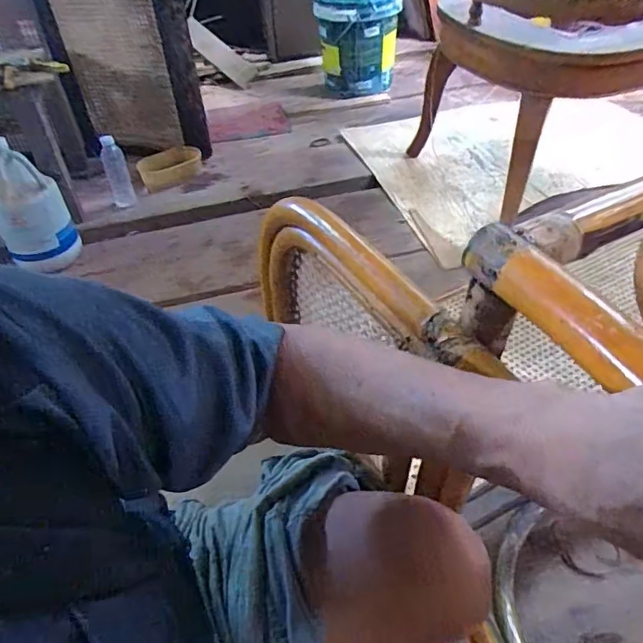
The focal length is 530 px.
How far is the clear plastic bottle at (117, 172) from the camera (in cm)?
142.7
